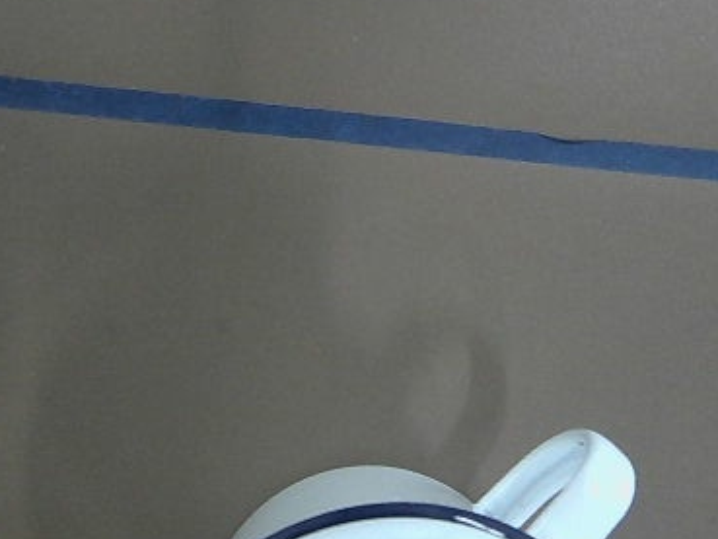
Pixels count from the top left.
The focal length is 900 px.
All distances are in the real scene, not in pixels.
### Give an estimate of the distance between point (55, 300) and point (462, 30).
About 6.0 in.

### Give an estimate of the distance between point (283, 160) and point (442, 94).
About 2.2 in.

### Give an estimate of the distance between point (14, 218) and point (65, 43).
About 2.3 in.

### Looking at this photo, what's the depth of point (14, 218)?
About 11.0 in.

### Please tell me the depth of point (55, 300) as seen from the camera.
About 10.9 in.

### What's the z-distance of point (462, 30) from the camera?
About 11.4 in.

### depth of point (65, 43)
About 11.1 in.

